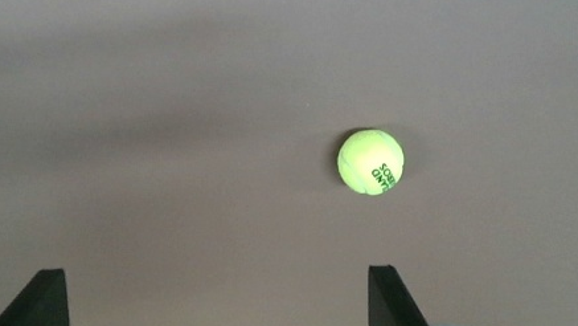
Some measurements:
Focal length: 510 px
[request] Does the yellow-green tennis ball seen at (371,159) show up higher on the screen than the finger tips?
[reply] Yes.
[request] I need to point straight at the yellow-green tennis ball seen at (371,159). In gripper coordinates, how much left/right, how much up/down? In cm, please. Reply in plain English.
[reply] Aligning the claw with the yellow-green tennis ball seen at (371,159) in the end effector's frame takes 13.5 centimeters to the right and 5.3 centimeters down.
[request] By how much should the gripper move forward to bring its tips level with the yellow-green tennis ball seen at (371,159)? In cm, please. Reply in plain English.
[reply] Ignoring sideways offset, the yellow-green tennis ball seen at (371,159) is ahead of the fingertips along the approach axis by 35.3 centimeters.
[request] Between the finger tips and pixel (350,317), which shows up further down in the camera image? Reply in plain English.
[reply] Pixel (350,317) is further down in the camera image.
